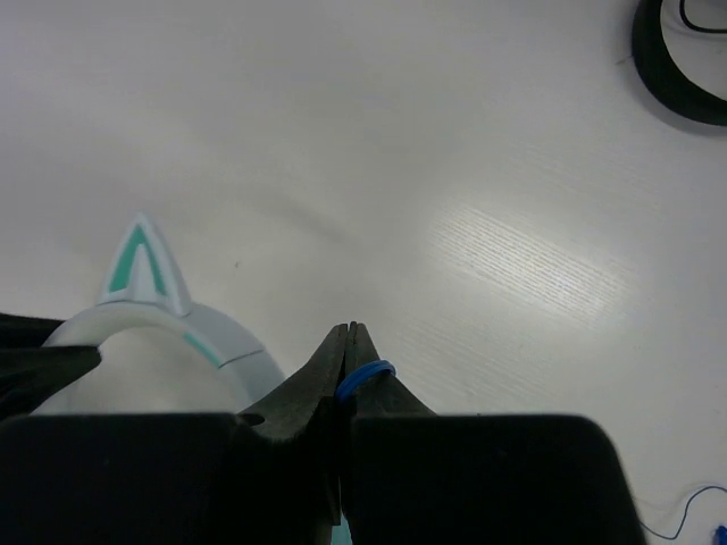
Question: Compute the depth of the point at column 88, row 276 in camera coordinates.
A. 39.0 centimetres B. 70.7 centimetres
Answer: A

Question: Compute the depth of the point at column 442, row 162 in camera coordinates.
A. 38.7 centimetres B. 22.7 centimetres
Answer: A

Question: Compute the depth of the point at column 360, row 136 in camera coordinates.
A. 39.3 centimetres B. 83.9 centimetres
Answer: A

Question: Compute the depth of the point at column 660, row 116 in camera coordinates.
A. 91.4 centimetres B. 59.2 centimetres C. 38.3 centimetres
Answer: C

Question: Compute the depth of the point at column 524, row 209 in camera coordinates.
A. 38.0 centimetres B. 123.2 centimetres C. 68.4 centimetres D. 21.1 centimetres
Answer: A

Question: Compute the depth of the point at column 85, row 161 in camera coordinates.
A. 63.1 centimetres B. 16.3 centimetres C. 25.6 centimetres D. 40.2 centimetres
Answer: D

